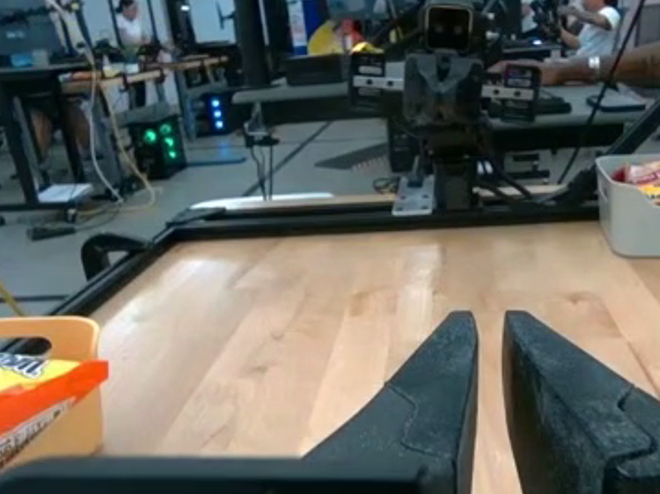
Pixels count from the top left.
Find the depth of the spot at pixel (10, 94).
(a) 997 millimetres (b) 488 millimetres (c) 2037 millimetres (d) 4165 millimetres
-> d
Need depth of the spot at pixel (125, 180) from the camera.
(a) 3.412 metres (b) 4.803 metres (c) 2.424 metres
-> b
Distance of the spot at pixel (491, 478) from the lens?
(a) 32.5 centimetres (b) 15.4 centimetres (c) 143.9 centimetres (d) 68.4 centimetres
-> a
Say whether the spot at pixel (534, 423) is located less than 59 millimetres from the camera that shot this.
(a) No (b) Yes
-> a
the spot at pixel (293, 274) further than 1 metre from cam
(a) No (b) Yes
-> a
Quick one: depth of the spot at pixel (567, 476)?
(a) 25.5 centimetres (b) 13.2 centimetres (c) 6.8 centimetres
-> c
